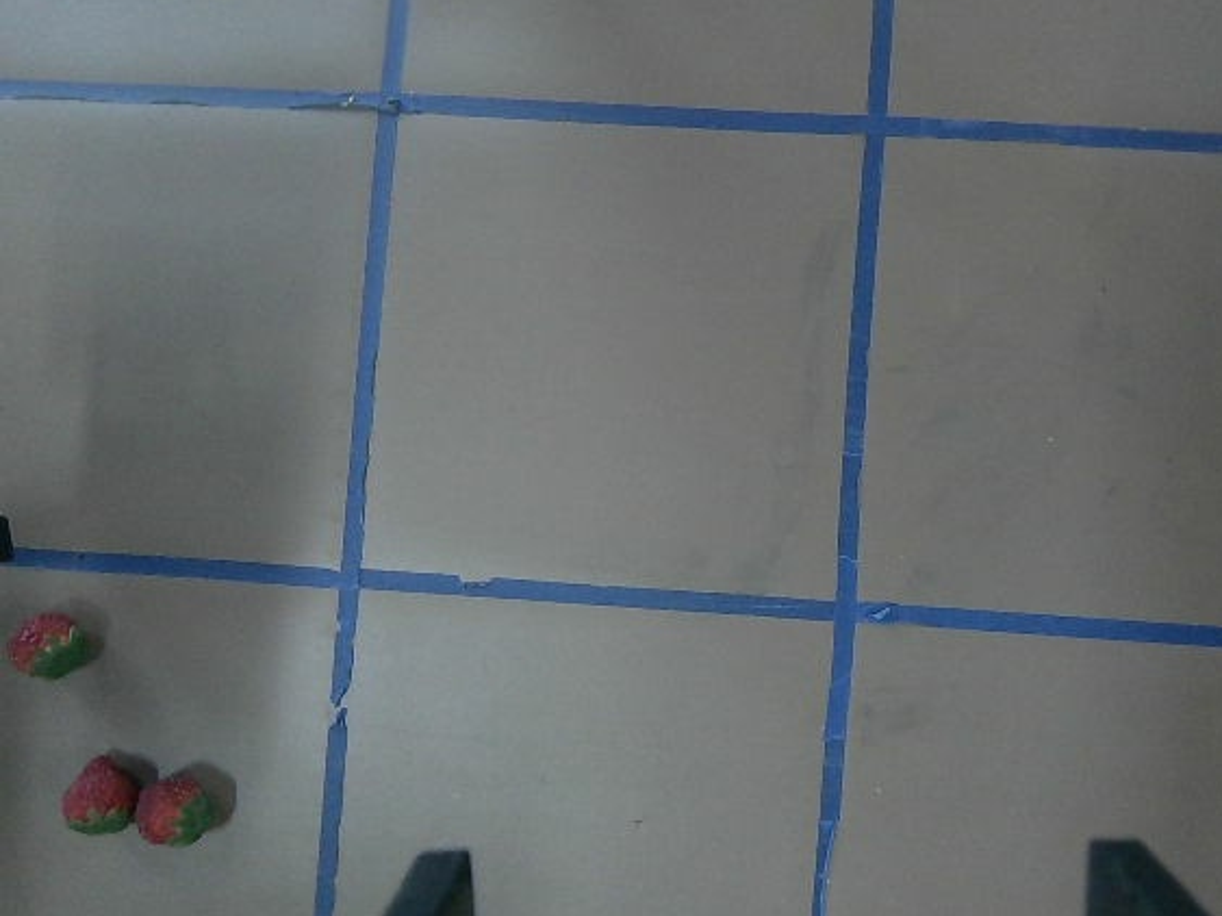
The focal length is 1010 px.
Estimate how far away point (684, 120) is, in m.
0.497
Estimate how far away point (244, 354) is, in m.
0.502
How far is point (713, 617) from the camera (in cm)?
49.1
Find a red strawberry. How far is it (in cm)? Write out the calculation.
Pixel: (98, 802)
Edge pixels: (77, 779), (127, 824)
Size in pixels = sqrt((127 - 77)**2 + (824 - 779)**2) = 67 px
True size ~ 3.2 cm
Depth = focal length * true size / size in pixels = 1010 * 3.2 / 67 = 48.2 cm
